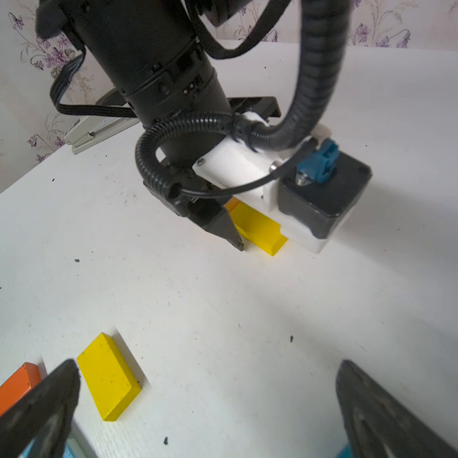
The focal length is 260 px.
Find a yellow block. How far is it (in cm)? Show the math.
Pixel: (109, 379)
Endpoints: (88, 346), (125, 409)
Apparent size = sqrt((125 - 88)^2 + (409 - 346)^2) = 73 px
Actual size: about 6.0 cm
Depth = focal length * actual size / apparent size = 260 * 6.0 / 73 = 21.4 cm
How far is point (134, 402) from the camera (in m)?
0.207
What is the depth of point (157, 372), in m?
0.214
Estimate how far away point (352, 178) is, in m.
0.124
